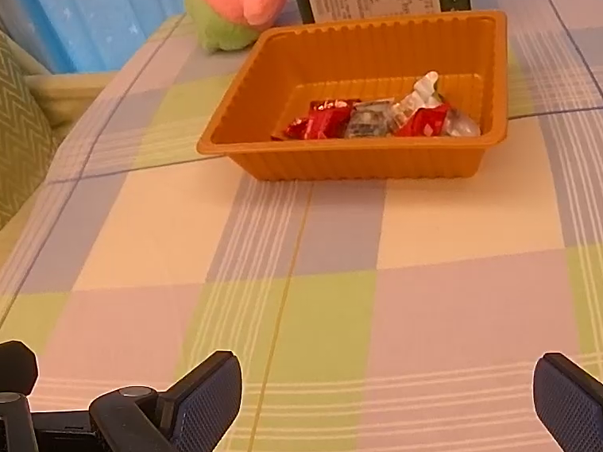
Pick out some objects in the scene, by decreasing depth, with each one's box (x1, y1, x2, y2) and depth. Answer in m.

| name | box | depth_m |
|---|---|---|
| orange plastic basket | [197, 11, 508, 180] | 0.654 |
| red candy packet | [282, 99, 359, 140] | 0.556 |
| red candy packet | [395, 102, 450, 137] | 0.525 |

